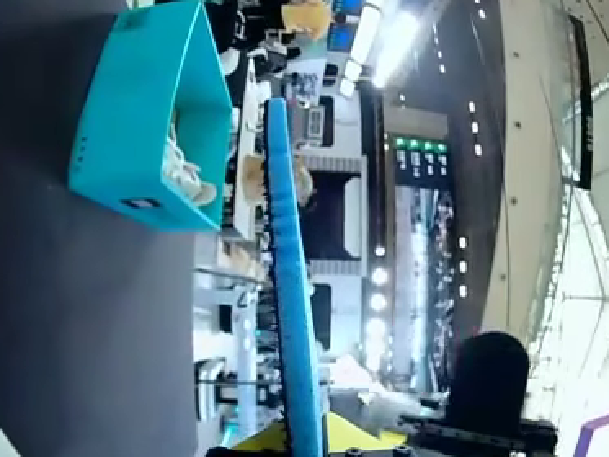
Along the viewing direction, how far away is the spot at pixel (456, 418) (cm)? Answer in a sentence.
The range from the camera to the spot at pixel (456, 418) is 22.4 cm.
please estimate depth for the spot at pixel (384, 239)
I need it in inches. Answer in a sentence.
The z-distance from the camera to the spot at pixel (384, 239) is 252.5 in.
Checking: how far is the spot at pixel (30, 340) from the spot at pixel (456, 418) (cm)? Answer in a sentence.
The spot at pixel (30, 340) and the spot at pixel (456, 418) are 43.1 cm apart.
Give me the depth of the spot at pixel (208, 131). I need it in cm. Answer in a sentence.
The spot at pixel (208, 131) is at a depth of 75.9 cm.
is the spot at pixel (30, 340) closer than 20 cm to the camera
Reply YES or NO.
NO
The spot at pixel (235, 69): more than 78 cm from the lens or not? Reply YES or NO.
YES
